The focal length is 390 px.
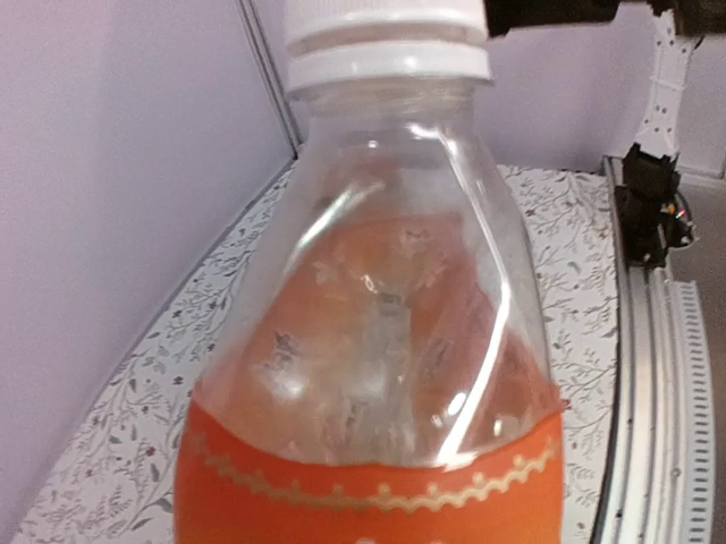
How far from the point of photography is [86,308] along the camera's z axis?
1.713 ft

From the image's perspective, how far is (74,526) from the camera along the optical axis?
0.36 m

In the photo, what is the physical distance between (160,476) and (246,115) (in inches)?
28.78

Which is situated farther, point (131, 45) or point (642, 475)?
point (131, 45)

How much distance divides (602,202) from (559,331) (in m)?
0.30

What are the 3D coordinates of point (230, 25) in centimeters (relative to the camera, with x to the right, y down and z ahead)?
(-28.0, -52.8, 69.9)

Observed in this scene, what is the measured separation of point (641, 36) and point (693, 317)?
50.1 centimetres

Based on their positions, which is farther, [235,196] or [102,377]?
[235,196]

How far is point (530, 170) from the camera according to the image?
686mm

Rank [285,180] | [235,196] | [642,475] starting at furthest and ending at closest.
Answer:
1. [285,180]
2. [235,196]
3. [642,475]

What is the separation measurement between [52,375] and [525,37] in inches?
39.02

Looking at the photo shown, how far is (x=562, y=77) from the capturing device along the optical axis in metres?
0.60

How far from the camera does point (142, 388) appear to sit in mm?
522

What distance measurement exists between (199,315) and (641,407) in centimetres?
65.0

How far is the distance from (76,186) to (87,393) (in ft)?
1.13

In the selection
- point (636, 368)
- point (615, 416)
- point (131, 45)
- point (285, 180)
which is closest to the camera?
point (615, 416)

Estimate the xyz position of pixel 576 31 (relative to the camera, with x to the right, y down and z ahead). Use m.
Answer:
(0.390, -0.424, 0.530)

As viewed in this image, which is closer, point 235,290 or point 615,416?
point 615,416

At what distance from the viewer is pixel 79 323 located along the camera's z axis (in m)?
0.51

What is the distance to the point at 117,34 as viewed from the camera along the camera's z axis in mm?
482

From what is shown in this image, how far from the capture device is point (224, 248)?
72.8 cm

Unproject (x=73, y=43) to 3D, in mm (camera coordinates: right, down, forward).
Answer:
(-445, -348, 416)

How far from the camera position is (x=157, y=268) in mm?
648
